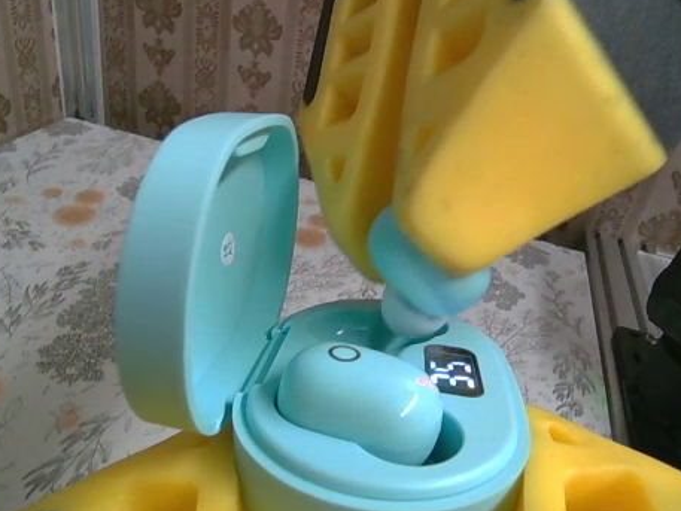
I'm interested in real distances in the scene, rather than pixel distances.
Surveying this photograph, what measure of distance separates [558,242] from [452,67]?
2.359 feet

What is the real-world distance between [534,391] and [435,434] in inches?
17.31

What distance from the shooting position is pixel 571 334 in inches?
21.43

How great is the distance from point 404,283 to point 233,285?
2.7cm

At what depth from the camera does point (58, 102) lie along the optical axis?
0.831 meters

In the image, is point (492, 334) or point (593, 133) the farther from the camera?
point (492, 334)

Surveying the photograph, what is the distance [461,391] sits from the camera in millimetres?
81

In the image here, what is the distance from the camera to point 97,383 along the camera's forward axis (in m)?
0.422

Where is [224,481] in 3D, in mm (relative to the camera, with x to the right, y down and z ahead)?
(-14, 27, 70)

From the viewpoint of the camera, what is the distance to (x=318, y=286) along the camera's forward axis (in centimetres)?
55.5

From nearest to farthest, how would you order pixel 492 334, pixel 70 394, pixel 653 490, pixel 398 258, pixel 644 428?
pixel 653 490
pixel 398 258
pixel 70 394
pixel 644 428
pixel 492 334

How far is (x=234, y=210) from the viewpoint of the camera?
91 millimetres

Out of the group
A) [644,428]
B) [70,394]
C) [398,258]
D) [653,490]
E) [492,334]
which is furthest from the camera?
[492,334]

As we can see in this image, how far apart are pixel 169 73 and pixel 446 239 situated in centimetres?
80.5

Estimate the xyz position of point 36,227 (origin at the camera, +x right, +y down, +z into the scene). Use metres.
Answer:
(-0.294, -0.028, 0.573)

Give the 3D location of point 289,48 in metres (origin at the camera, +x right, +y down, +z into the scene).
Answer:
(-0.064, -0.265, 0.734)

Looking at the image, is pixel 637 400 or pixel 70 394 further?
pixel 637 400

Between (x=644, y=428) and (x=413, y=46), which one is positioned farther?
(x=644, y=428)

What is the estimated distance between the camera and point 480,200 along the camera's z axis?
80 millimetres

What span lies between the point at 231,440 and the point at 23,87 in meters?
0.827

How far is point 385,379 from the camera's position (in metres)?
0.070

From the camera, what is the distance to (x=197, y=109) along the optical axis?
81.8 centimetres

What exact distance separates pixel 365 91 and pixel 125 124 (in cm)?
85.2
